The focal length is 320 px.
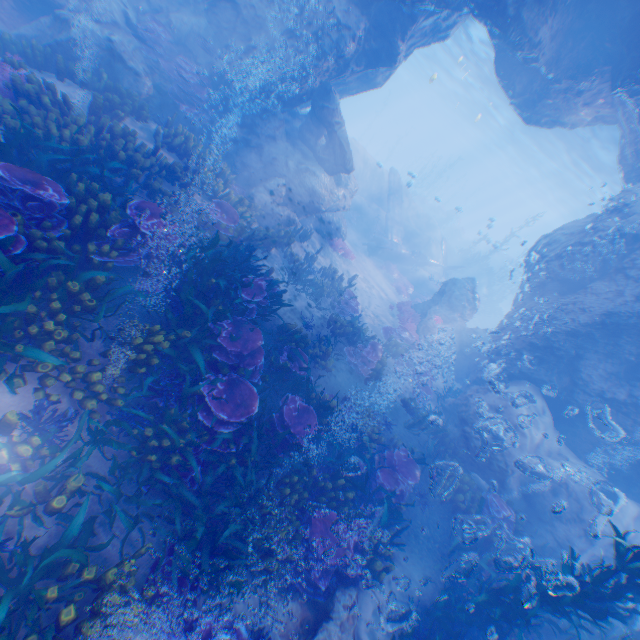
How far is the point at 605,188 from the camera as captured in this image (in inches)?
979

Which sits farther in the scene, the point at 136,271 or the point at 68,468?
the point at 136,271

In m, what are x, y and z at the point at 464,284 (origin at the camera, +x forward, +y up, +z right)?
(16.72, 1.85, 7.55)

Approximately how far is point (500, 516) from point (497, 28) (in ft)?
46.9

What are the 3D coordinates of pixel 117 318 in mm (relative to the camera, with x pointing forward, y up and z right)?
(5629, 26, -3562)

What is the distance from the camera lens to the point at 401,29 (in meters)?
11.4

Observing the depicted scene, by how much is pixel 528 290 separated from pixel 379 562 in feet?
39.9

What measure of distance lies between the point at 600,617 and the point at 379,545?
3.79 m

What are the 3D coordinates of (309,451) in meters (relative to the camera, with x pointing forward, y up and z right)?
(7.41, -3.05, -0.24)

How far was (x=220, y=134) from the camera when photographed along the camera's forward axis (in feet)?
41.1

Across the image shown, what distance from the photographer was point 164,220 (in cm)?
613

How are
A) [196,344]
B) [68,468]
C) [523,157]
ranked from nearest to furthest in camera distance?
[68,468] < [196,344] < [523,157]

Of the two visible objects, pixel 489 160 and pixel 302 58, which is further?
pixel 489 160

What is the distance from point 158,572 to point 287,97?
14450 mm

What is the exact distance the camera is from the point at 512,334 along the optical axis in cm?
1225

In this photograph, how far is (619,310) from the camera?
387 inches

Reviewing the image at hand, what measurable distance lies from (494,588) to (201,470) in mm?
6183

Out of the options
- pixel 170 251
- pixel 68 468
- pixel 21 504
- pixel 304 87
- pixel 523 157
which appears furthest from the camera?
pixel 523 157

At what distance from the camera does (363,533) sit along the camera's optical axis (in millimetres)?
7000

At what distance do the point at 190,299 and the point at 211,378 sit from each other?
5.14ft

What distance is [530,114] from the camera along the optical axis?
12.9 meters

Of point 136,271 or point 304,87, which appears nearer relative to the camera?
point 136,271

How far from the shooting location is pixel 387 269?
75.0ft
